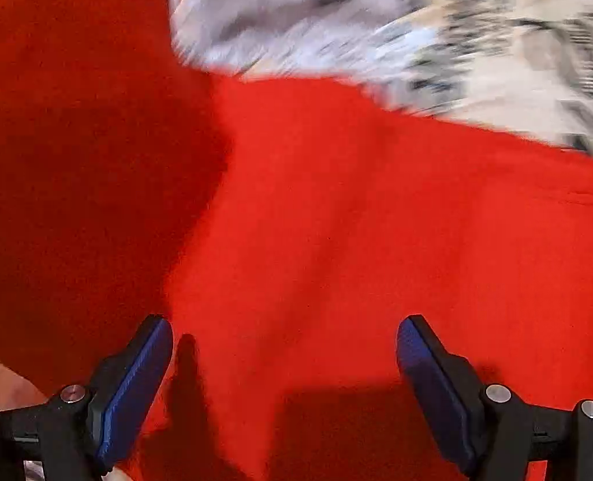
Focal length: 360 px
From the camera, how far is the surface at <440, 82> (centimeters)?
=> Somewhere near 22.0 cm.
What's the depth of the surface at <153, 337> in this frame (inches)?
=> Its depth is about 3.8 in.
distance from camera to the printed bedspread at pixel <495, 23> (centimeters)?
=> Looks like 27.9 cm.
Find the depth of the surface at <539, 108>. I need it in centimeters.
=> Roughly 18.6 cm.
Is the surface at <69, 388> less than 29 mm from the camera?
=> nope
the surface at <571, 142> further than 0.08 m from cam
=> yep
